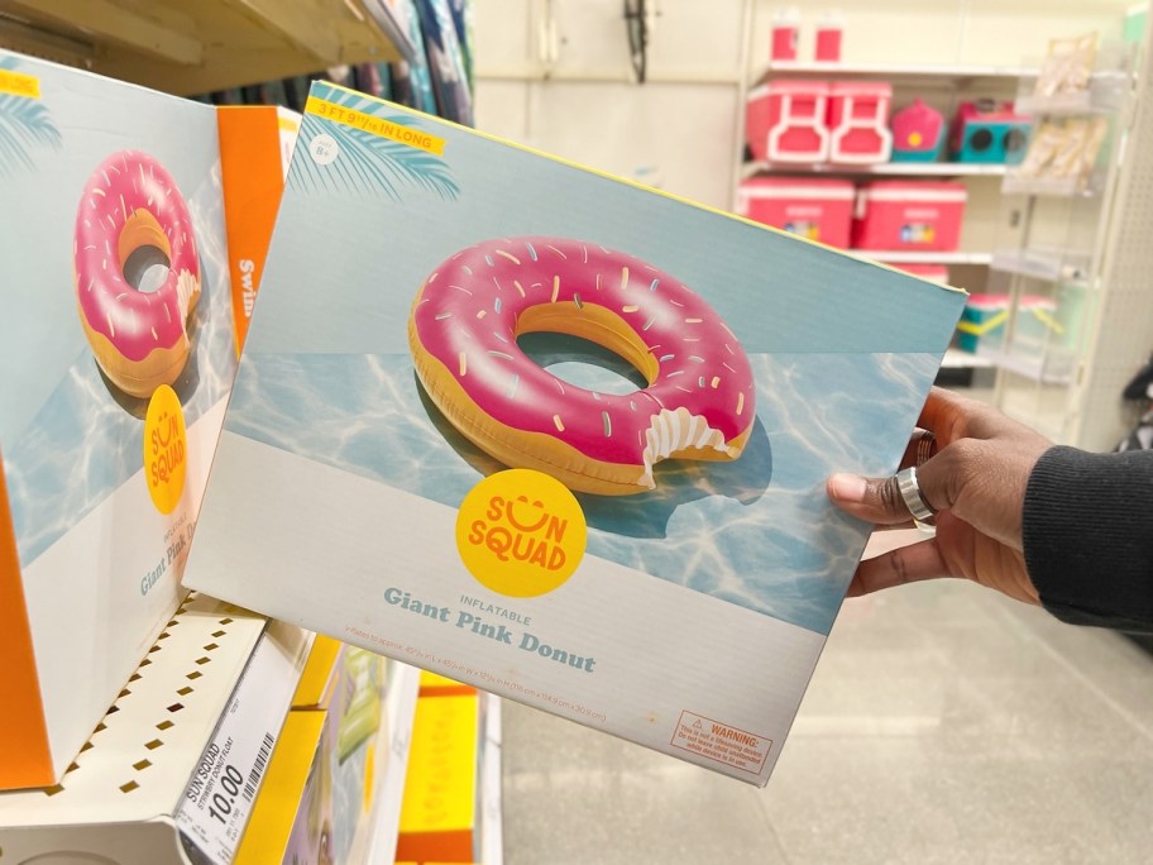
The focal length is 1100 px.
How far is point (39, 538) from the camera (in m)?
0.39
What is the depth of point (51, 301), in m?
0.39
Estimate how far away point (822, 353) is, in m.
0.50
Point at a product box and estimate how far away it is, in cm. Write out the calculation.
Position in the image: (583, 412)
Opposite edges: (254, 324), (867, 533)
Size in pixels = sqrt((867 - 254)^2 + (533 - 324)^2) = 648 px
Physical size ≈ 29.0 cm
Distance = focal length * physical size / size in pixels = 1100 * 29.0 / 648 = 49.2 cm
